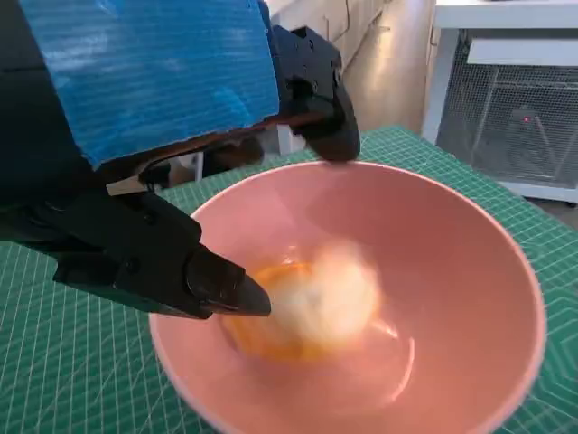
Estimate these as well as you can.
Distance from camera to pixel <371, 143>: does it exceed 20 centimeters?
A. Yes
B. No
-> A
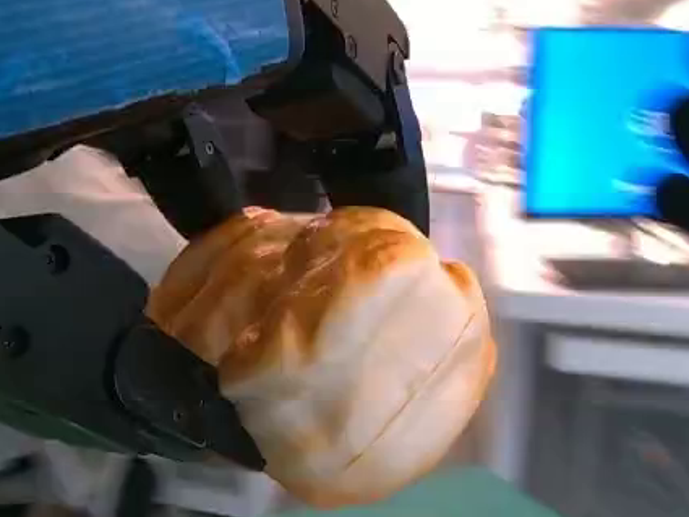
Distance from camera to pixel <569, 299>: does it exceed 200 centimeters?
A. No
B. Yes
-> A
